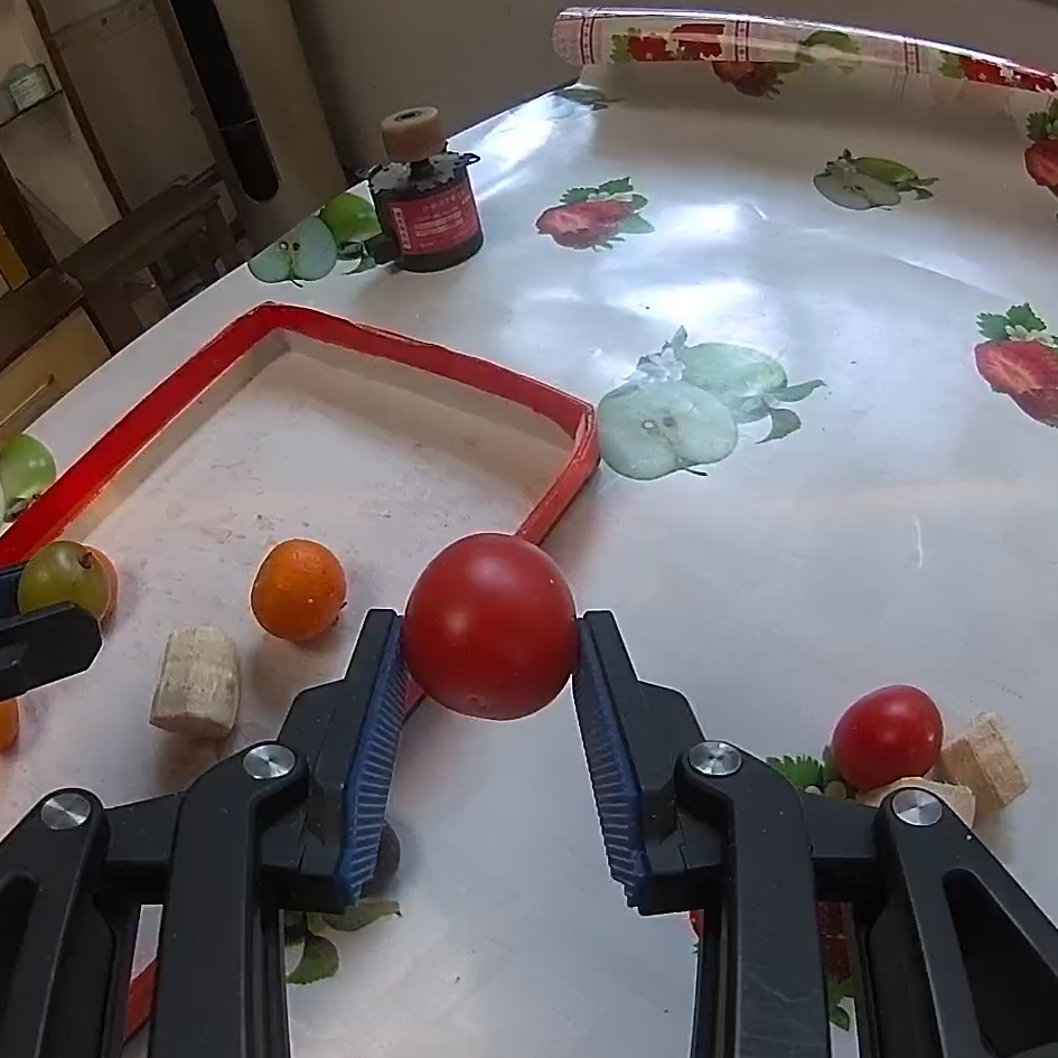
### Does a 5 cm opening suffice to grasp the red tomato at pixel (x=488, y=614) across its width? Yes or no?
yes

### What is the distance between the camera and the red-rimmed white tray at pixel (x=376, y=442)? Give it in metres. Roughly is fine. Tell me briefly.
The z-distance from the camera to the red-rimmed white tray at pixel (x=376, y=442) is 0.30 m.

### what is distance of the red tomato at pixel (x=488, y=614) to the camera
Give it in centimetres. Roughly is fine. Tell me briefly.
The distance from the camera to the red tomato at pixel (x=488, y=614) is 11 cm.

